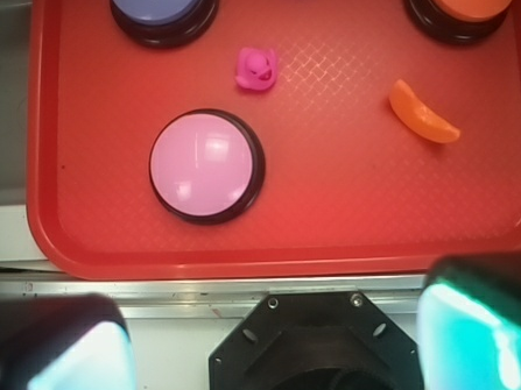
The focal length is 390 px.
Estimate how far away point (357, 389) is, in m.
0.214
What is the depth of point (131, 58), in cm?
30.7
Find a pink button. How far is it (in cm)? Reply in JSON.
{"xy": [205, 165], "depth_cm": 27.1}
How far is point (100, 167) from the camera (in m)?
0.301
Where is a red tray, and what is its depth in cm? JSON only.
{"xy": [298, 245], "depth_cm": 30.1}
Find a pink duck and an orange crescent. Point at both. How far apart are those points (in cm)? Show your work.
Pink duck: at (257, 69), depth ≈ 28.6 cm
Orange crescent: at (424, 114), depth ≈ 28.8 cm
Difference across the image ≈ 13.1 cm
Depth difference = 28.8 − 28.6 = 0.2 cm
Total distance = √(difference across the image² + depth difference²) = √(13.1² + 0.2²) = 13.1 cm
